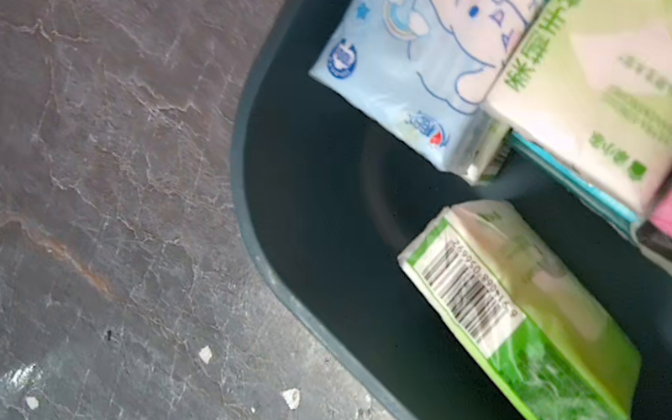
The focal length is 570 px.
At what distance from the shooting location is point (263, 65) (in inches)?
7.19

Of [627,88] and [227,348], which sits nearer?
[627,88]

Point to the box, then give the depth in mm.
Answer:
(259,162), 191 mm

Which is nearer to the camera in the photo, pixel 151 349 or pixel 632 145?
pixel 632 145

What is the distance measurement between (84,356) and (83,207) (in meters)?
0.069

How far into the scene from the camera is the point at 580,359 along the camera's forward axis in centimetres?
14.2

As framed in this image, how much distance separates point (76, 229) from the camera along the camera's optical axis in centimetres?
33.2

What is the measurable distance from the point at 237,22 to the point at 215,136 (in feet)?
0.161

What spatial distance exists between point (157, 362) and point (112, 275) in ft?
0.153

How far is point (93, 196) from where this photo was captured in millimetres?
325

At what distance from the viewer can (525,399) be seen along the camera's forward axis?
0.491ft

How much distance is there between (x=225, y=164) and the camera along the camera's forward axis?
280 mm

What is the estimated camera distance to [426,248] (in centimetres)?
16.4

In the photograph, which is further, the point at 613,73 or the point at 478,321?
the point at 478,321

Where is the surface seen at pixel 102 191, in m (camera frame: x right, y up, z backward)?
(-0.107, 0.009, -0.321)

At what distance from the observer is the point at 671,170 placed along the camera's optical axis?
0.417 feet

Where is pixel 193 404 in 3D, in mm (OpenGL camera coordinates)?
(-60, -84, -293)

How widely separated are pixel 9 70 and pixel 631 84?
12.99 inches
